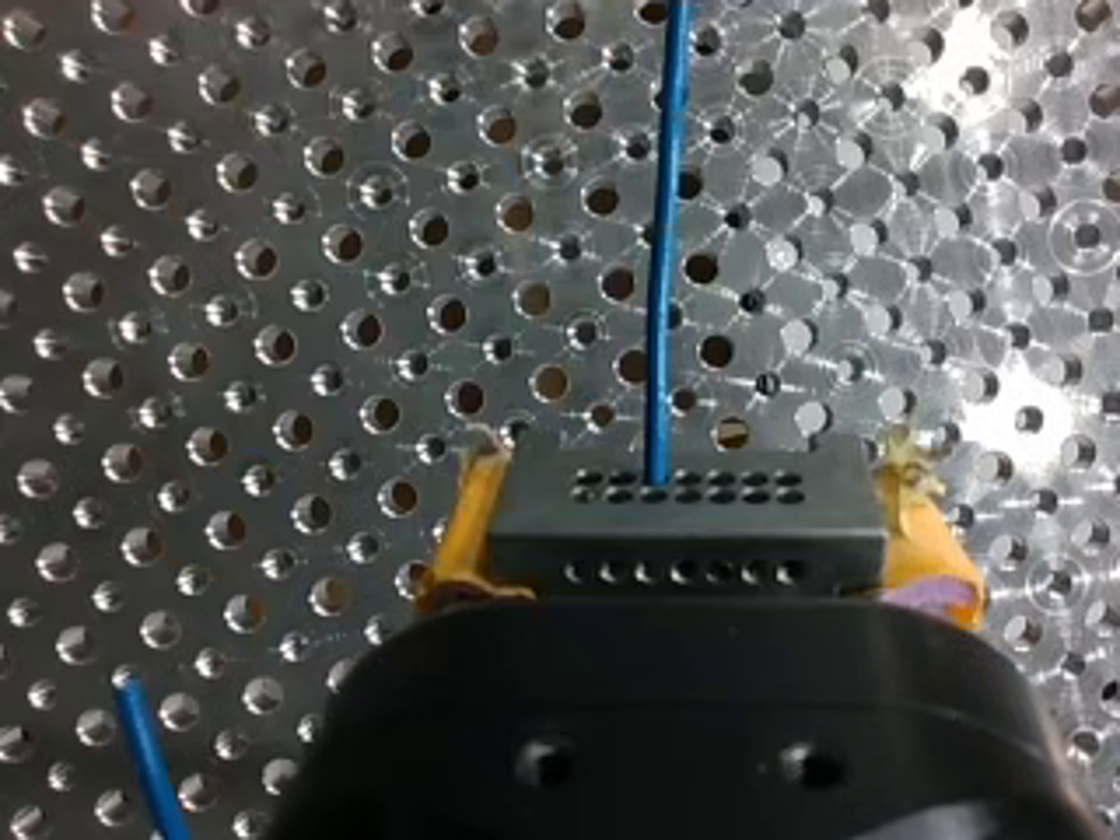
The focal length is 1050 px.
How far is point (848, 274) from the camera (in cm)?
24.5
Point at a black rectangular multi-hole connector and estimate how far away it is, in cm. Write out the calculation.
Pixel: (761, 519)
Opposite edges: (495, 516), (880, 516)
Apparent size = 880 - 495 = 385 px
Real size ≈ 4.1 cm
Distance = focal length * real size / apparent size = 1050 * 4.1 / 385 = 11.2 cm
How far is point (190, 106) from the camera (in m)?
0.238
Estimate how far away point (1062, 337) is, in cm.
24.8
